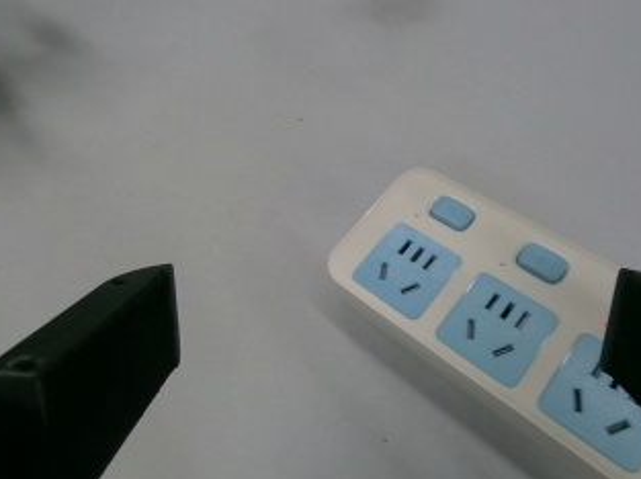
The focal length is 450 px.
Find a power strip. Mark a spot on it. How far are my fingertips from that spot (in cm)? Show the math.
Where the fingertips would meet: pixel (378, 271), depth ≈ 11.2 cm
Power strip: pixel (476, 285), depth ≈ 17.6 cm
Ahead = object depth − fingertip depth = 17.6 − 11.2 = 6.4 cm
Right of the fingertips ≈ 4.4 cm
Down from the fingertips ≈ 0.9 cm
Distance = √(ahead² + right² + down²) = √(6.4² + 4.4² + 0.9²) = 7.8 cm
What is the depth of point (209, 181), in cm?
26.8
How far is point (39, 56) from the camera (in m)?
0.372
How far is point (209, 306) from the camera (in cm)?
22.7
